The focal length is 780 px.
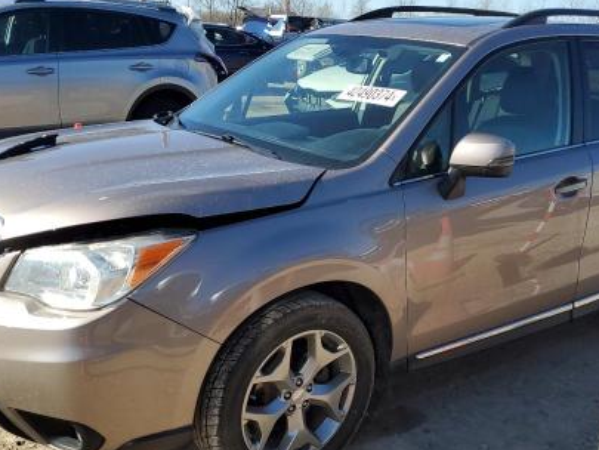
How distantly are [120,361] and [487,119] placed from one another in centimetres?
196

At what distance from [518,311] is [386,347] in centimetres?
83

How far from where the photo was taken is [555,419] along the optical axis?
3.62 meters

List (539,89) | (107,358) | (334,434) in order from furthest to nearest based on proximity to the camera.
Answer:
(539,89), (334,434), (107,358)

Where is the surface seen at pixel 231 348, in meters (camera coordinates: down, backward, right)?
(0.43, -2.69, -0.23)

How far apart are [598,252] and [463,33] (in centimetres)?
133

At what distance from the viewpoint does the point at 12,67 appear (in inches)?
310

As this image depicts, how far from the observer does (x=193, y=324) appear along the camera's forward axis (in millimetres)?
2571

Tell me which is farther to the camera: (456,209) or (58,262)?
(456,209)

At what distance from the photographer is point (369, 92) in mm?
3475

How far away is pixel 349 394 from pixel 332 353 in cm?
22

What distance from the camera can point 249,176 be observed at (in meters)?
2.92

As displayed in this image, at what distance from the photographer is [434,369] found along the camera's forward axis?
4100 millimetres

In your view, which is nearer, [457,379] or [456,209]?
[456,209]

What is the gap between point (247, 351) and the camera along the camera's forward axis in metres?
2.70

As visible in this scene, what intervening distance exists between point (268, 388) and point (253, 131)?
127cm

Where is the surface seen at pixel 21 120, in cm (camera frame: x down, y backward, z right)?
(-103, -797, -275)

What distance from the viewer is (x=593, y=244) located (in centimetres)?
389

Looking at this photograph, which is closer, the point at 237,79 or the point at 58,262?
the point at 58,262

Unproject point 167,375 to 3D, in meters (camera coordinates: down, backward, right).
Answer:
(0.50, -2.58, -0.43)

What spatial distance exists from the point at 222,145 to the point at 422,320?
1143 mm

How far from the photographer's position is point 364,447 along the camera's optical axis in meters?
3.31

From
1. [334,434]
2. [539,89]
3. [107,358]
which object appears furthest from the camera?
[539,89]
